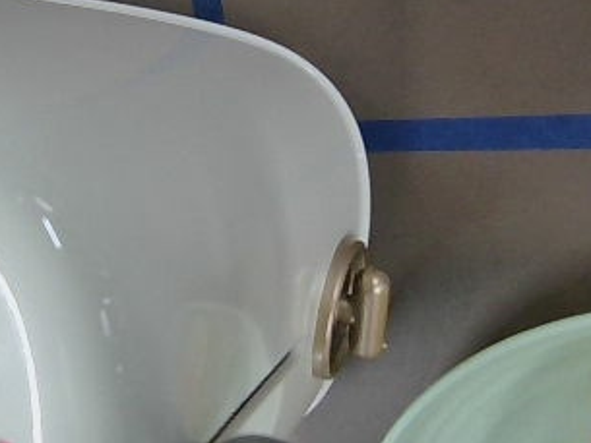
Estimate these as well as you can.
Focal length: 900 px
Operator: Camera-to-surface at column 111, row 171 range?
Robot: 6.2 inches
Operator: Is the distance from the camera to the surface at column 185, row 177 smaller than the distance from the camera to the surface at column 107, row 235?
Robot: No
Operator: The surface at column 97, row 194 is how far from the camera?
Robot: 6.0 inches
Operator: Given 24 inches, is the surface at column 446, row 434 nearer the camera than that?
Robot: Yes
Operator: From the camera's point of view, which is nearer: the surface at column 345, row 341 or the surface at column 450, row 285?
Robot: The surface at column 345, row 341
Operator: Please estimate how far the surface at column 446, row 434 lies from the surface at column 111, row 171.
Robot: 6.9 inches
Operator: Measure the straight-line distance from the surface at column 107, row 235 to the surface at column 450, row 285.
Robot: 6.4 inches
